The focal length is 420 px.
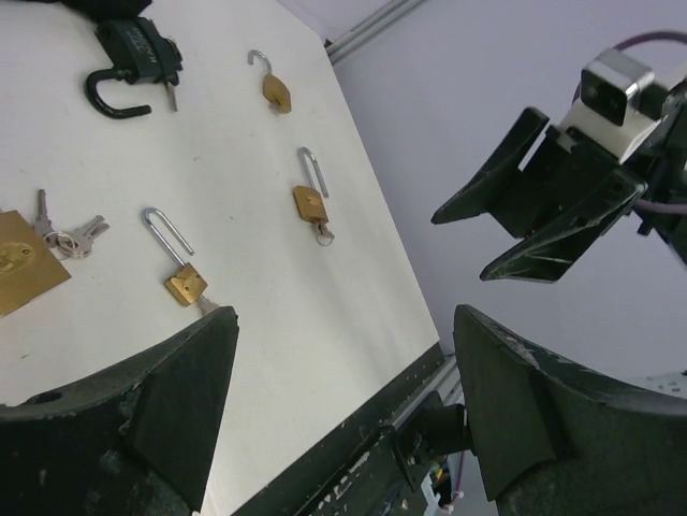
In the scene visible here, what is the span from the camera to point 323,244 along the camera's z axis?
0.57 metres

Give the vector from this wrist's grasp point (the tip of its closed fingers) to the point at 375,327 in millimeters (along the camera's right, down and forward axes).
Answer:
(39, 83, 464)

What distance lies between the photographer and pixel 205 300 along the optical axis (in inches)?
13.98

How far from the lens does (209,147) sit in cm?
44.4

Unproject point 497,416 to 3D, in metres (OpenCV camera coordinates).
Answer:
(0.035, 0.038, 0.099)

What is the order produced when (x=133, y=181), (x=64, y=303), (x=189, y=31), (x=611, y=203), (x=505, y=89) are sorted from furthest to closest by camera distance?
(x=505, y=89)
(x=189, y=31)
(x=133, y=181)
(x=611, y=203)
(x=64, y=303)

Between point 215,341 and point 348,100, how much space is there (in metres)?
0.94

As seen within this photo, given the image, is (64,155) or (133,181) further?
(133,181)

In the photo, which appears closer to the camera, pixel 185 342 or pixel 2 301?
pixel 185 342

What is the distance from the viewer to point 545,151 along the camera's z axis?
0.35 metres

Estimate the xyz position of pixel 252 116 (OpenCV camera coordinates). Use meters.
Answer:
(-0.127, -0.183, 0.544)

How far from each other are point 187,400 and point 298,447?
0.33 metres

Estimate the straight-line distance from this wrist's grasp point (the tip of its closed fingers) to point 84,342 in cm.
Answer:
20.4

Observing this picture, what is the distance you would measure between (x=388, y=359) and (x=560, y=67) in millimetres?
627

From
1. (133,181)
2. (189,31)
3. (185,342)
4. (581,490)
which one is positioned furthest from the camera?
(189,31)

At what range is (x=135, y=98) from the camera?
0.38 metres

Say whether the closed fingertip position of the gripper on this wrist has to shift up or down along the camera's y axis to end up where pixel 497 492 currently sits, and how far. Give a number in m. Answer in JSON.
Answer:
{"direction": "down", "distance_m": 0.038}

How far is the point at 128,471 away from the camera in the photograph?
0.07 metres

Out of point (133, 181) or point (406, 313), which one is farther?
point (406, 313)

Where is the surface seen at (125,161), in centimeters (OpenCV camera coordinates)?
(-18.6, -7.9, 34.3)

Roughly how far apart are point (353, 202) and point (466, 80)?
37.8 cm

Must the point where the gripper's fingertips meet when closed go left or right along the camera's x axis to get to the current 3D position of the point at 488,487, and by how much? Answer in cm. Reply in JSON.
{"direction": "right", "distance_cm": 3.8}

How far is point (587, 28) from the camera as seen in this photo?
0.75 meters

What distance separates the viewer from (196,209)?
0.39 metres

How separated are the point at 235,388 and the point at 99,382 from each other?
288mm

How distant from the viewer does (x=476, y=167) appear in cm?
85.3

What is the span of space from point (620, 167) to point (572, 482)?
0.31m
